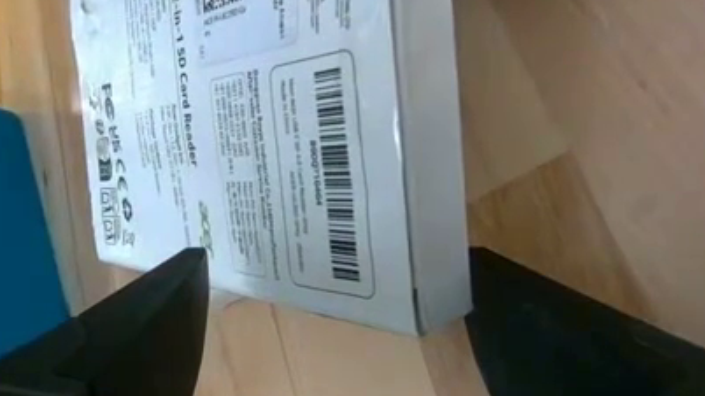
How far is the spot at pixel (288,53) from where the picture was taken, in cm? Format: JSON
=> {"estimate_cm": 9.0}
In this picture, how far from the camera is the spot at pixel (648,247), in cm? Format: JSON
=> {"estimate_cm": 9.1}
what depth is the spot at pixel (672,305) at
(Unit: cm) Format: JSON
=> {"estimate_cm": 8.9}
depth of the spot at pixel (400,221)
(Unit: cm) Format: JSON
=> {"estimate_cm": 7.9}
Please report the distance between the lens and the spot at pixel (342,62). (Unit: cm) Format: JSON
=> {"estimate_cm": 8.2}
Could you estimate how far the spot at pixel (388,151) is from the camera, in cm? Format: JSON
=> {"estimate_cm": 7.9}
